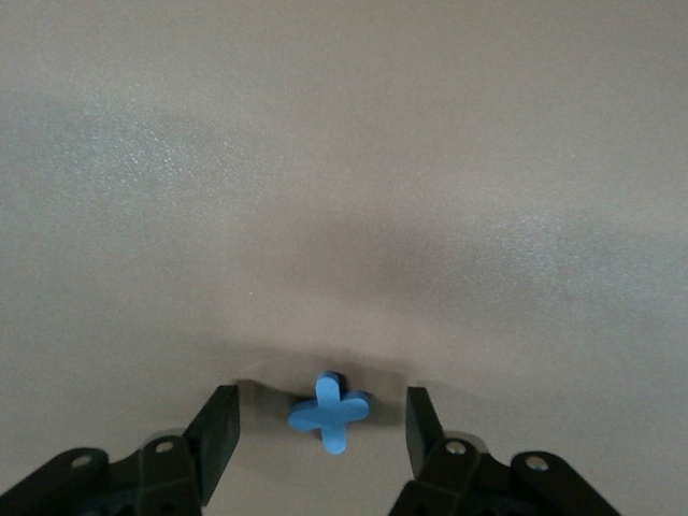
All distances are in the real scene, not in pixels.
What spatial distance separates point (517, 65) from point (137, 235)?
0.490ft

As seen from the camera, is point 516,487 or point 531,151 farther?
point 531,151

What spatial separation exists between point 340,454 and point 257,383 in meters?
0.043

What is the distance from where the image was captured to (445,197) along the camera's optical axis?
151 millimetres

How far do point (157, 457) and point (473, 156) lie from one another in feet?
0.448

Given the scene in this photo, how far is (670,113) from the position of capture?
148 millimetres

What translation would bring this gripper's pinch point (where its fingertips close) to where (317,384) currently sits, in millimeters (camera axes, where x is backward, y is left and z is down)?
(13, 0, -18)

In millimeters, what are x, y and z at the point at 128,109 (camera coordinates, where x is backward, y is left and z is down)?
(-146, 77, -54)

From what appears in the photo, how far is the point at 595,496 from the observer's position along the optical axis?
0.093 meters

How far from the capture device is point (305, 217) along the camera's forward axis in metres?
0.151

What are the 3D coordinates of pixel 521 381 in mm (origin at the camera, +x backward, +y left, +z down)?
(-159, -67, 46)

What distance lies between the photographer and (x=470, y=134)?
0.148 meters

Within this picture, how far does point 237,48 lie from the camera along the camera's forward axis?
0.144m

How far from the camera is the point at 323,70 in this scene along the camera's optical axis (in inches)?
5.71

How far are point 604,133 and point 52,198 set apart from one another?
0.201 m

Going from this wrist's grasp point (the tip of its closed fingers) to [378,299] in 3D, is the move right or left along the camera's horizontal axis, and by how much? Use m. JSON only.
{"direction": "right", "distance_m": 0.022}

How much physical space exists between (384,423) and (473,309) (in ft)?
0.183

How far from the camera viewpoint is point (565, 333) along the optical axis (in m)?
0.157

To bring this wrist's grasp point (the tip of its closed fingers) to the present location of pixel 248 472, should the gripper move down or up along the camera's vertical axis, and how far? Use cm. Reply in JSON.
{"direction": "down", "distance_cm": 2.0}

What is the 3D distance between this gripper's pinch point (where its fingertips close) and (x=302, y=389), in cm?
1.6

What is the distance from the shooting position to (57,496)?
0.092 meters

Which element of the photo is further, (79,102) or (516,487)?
(79,102)

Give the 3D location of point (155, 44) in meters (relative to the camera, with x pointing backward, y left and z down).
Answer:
(-0.143, 0.067, -0.076)

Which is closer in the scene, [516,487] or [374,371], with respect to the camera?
[516,487]

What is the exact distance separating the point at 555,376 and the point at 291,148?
13.1 cm
